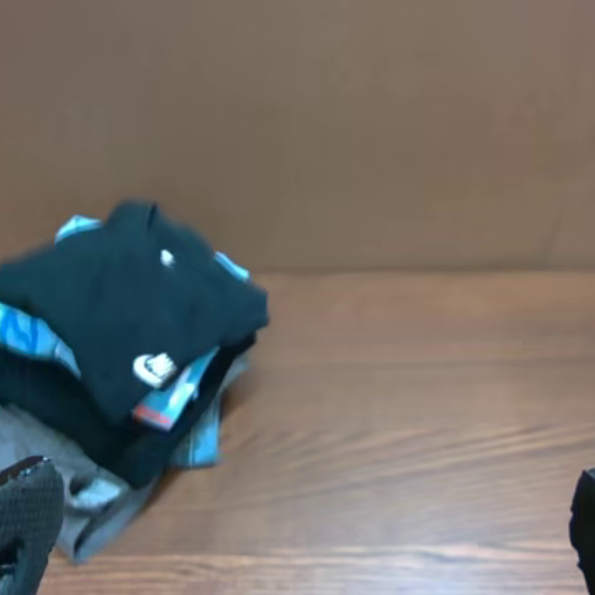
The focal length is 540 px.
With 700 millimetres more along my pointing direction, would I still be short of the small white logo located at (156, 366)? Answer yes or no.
No
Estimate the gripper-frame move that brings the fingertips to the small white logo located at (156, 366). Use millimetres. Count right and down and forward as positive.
(-124, 152, 270)
